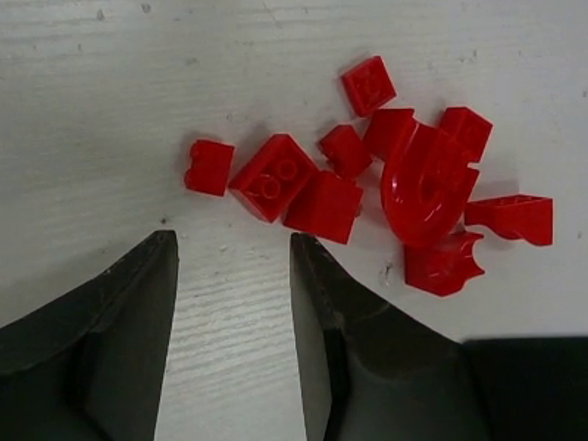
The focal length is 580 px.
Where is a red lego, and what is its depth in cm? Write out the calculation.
Position in the image: (271, 180)
Endpoints: (247, 206), (301, 147)
Size in pixels = √((301 − 247)² + (206 − 147)²) = 80 px
Physical size ≈ 2.5 cm
Depth = focal length × physical size / size in pixels = 580 × 2.5 / 80 = 18.1 cm
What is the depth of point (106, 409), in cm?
8.0
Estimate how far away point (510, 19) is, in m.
0.229
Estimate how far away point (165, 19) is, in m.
0.169
